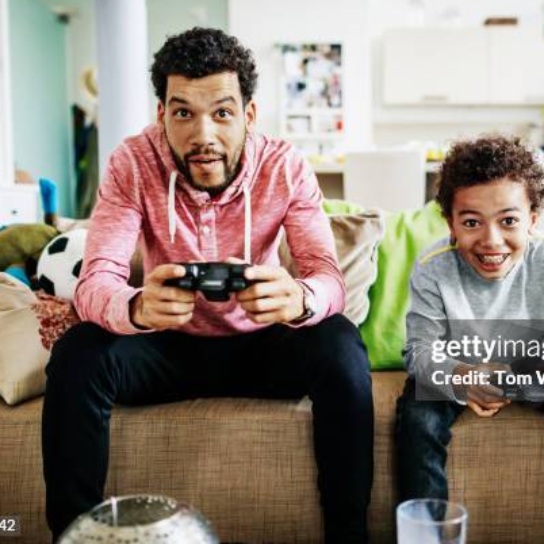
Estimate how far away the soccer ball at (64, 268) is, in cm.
154.8
